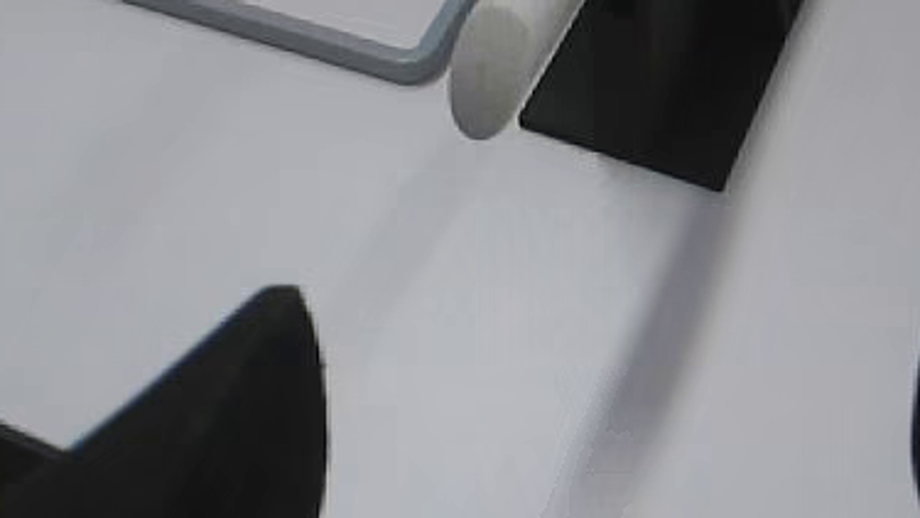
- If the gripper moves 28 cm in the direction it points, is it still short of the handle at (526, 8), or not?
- No
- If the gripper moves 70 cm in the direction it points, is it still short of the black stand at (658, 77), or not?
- No
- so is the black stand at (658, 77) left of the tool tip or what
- No
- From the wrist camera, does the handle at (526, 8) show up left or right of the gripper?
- Left, that's it.
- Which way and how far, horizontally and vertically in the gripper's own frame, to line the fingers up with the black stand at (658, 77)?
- Shift 1.6 cm right and 7.7 cm down.
